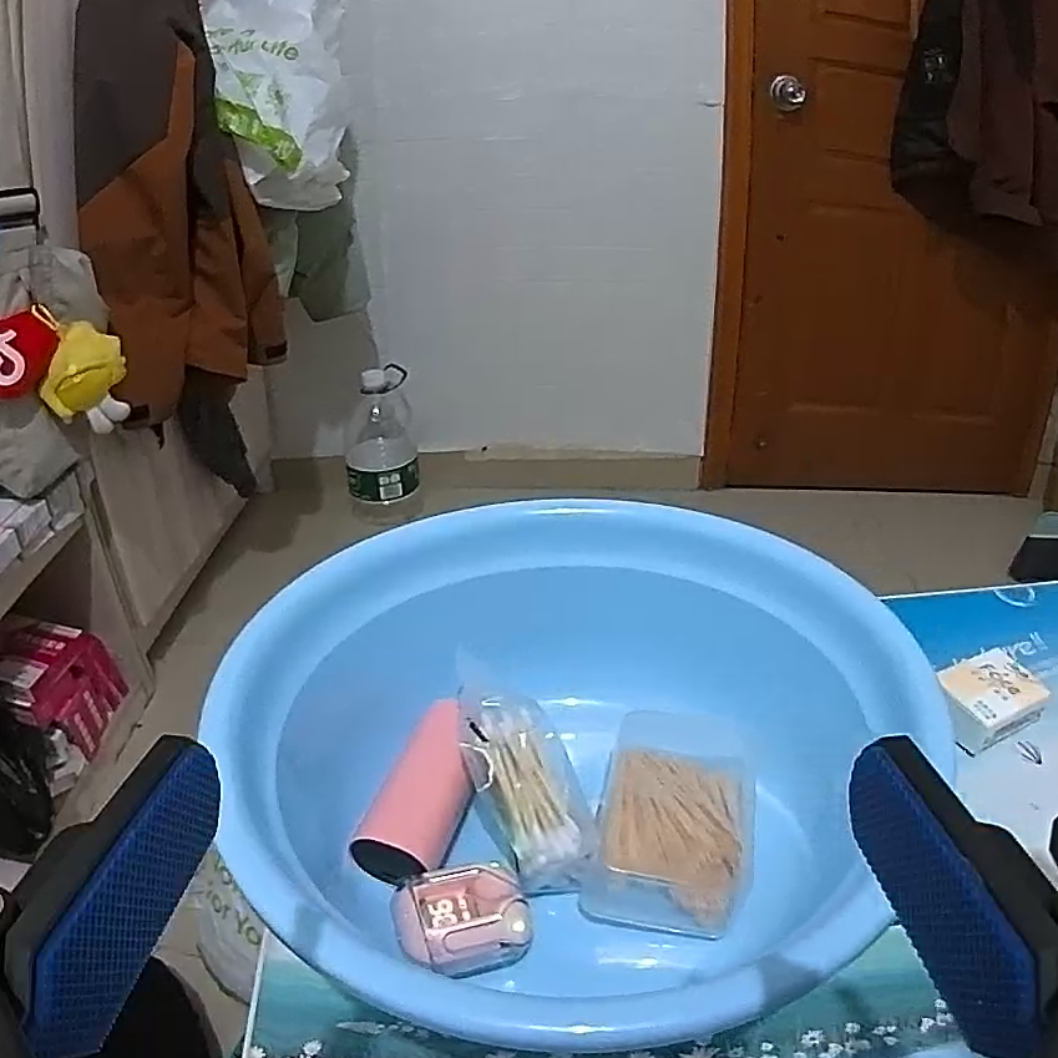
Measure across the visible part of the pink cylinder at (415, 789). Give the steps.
Physical span: about 3.4 cm
Edge pixels: (389, 776), (464, 813)
Span in pixels = sqrt((464 - 389)^2 + (813 - 776)^2) = 84 px
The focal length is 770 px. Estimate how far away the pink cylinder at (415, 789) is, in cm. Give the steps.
Depth = focal length * physical span / span in pixels = 770 * 3.4 / 84 = 31.2 cm
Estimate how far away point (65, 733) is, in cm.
89.8
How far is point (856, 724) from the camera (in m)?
0.266
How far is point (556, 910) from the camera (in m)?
0.269
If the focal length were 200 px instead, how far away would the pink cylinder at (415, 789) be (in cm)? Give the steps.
Depth = focal length * physical span / span in pixels = 200 * 3.4 / 84 = 8.1 cm
